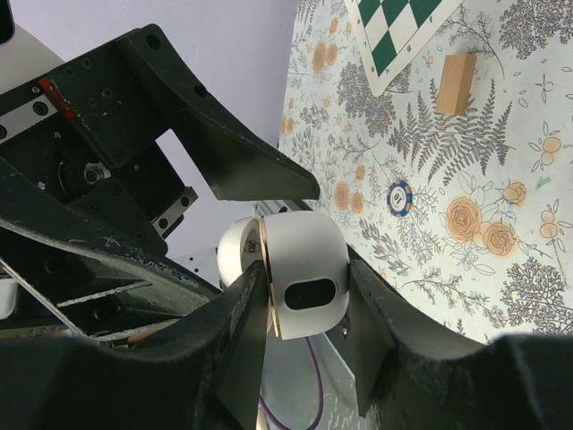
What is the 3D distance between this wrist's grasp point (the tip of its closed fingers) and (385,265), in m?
0.321

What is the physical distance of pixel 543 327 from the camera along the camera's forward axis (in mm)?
271

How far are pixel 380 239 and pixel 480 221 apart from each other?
14.7cm

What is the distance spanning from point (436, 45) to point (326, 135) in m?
0.231

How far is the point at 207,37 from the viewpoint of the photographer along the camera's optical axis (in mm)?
717

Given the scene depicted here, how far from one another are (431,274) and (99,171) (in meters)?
0.307

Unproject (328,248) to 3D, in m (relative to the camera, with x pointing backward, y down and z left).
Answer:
(-0.134, 0.012, -0.015)

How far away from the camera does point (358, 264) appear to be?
0.133 metres

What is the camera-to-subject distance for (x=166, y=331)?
8.2 centimetres

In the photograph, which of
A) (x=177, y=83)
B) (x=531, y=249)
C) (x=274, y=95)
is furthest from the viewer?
(x=274, y=95)

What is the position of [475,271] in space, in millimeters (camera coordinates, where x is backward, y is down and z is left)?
(-327, 50, -166)

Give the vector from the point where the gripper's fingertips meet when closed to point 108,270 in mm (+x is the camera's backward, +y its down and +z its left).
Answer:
(-10, 2, 80)

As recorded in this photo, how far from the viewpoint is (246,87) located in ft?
2.552

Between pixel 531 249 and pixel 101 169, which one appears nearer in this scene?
pixel 101 169

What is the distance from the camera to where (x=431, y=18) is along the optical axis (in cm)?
36.7

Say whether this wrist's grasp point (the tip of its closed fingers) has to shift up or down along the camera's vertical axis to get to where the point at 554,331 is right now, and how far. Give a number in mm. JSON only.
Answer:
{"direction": "down", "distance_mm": 63}

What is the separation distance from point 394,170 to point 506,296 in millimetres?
182

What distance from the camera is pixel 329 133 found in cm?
56.5

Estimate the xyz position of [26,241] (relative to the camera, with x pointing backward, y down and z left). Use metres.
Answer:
(-0.158, 0.010, 0.103)

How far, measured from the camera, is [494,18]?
0.302 metres

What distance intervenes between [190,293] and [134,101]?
0.371ft

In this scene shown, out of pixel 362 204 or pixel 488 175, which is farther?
pixel 362 204

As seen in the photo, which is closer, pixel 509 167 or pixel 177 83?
pixel 177 83

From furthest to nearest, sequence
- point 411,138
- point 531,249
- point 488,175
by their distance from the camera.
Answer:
point 411,138 > point 488,175 > point 531,249

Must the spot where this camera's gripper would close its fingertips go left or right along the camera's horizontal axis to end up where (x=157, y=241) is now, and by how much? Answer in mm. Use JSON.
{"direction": "left", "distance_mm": 77}

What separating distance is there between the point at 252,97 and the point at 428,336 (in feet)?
2.521

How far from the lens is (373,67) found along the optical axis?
45.6cm
